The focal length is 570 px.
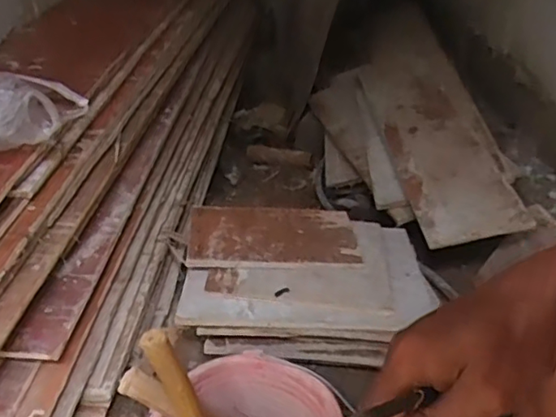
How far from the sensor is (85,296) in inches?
36.49

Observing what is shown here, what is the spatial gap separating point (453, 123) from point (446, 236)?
452 millimetres

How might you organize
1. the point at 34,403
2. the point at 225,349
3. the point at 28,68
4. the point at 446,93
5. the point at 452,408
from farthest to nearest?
the point at 446,93
the point at 28,68
the point at 225,349
the point at 34,403
the point at 452,408

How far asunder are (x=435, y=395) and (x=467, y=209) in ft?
3.153

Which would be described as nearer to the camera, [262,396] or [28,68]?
[262,396]

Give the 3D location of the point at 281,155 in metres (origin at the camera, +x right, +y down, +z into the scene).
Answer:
(0.011, -0.184, 1.955)

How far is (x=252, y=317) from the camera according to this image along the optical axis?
0.933m

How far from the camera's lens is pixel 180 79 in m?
1.612

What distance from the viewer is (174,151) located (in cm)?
146.7

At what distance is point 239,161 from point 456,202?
913mm

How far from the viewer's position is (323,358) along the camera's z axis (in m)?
1.000

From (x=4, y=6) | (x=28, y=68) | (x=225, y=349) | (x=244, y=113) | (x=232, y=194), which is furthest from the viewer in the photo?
(x=244, y=113)

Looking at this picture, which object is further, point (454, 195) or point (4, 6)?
point (4, 6)

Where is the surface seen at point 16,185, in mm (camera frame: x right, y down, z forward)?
(-411, -36, 890)

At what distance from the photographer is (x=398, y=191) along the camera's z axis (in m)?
1.372

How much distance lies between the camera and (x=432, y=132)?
1490mm

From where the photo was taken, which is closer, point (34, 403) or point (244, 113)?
point (34, 403)

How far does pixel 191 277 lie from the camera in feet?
3.318

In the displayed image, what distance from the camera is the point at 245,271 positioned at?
1012 mm

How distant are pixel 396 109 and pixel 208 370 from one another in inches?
40.48

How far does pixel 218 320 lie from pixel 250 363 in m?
0.115

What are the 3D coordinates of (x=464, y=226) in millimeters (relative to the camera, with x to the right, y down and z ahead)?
(380, 37, 1152)

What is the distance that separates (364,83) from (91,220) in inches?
42.71
